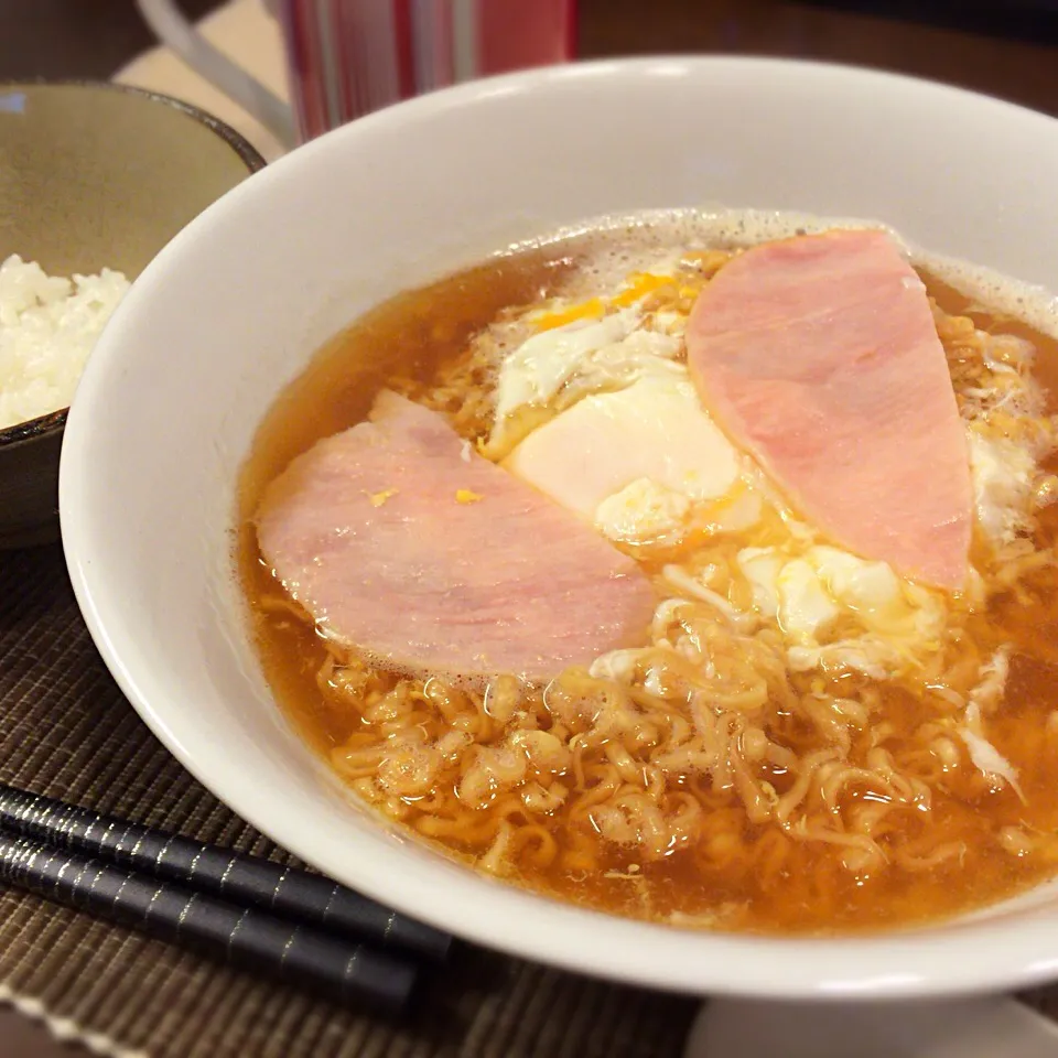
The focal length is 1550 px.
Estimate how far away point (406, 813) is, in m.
0.281
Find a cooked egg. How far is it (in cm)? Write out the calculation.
Pixel: (632, 457)
Endpoints: (506, 466), (733, 449)
Size in pixels = √((733 - 506)² + (466 - 449)²) = 228 px
Real size ≈ 4.9 cm
Depth = focal length · real size / size in pixels = 1550 · 4.9 / 228 = 33.3 cm
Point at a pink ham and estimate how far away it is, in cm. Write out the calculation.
Pixel: (442, 554)
Endpoints: (270, 488), (644, 634)
Size in pixels = √((644 - 270)² + (634 - 488)²) = 401 px
Real size ≈ 8.3 cm
Depth = focal length · real size / size in pixels = 1550 · 8.3 / 401 = 32.1 cm
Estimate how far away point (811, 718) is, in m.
0.298
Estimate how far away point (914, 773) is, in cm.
29.2
